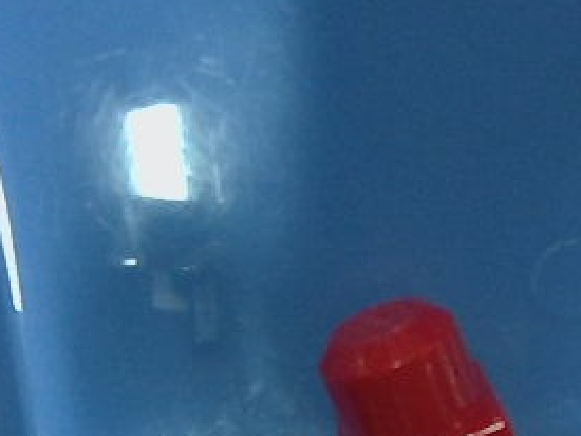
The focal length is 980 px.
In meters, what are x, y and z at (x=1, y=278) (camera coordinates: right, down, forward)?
(-0.053, 0.011, 0.185)

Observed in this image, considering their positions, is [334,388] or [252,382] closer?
[334,388]

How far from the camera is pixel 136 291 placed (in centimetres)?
18.7

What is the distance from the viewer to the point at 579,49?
0.18 metres

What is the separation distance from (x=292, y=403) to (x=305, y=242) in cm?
3.3

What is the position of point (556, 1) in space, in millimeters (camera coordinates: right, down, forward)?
(47, -39, 176)

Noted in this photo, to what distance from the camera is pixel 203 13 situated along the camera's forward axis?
17.6cm

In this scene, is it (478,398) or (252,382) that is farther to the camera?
(252,382)

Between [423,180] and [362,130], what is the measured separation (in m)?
0.01

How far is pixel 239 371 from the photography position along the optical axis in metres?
0.19

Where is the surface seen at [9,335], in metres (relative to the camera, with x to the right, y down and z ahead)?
(-0.052, 0.022, 0.187)

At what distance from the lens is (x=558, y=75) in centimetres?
17.9

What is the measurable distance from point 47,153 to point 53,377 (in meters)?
0.04

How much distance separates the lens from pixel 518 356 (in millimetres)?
191

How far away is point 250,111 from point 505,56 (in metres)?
0.05

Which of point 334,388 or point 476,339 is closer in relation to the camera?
point 334,388

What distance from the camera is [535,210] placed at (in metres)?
0.18

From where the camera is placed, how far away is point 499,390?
19.3 cm

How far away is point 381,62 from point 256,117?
0.02 meters

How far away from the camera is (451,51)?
0.18 metres

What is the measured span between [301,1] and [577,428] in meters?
0.10
